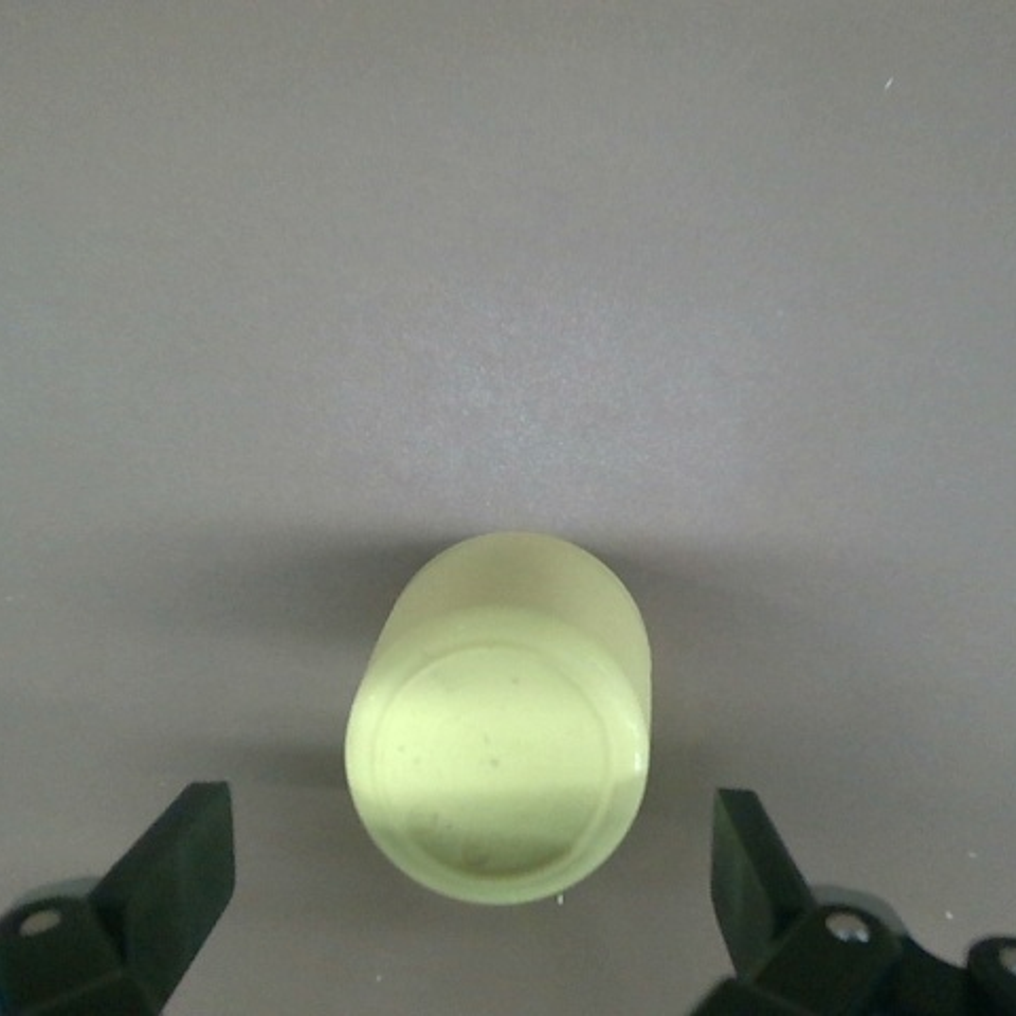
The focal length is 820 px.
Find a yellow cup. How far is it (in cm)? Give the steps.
Position in the image: (498, 735)
Opposite edges: (350, 718), (648, 718)
Apparent size = 648 - 350 = 298 px
True size ≈ 5.5 cm
Depth = focal length × true size / apparent size = 820 × 5.5 / 298 = 15.1 cm
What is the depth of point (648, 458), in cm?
22.8
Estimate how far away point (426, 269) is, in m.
0.228
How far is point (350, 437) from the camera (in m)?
0.229
